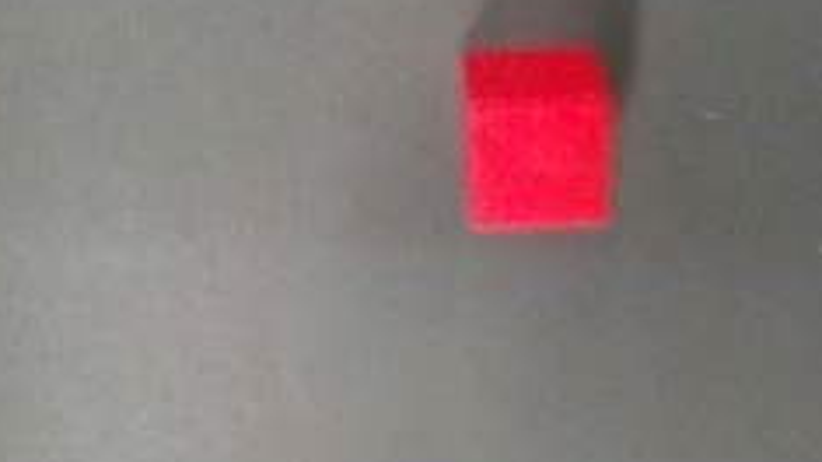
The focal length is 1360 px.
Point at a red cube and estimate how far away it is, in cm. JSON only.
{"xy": [536, 106], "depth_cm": 32.2}
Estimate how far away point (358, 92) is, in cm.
35.8
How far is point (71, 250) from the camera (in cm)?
37.7
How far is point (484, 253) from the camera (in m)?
0.384
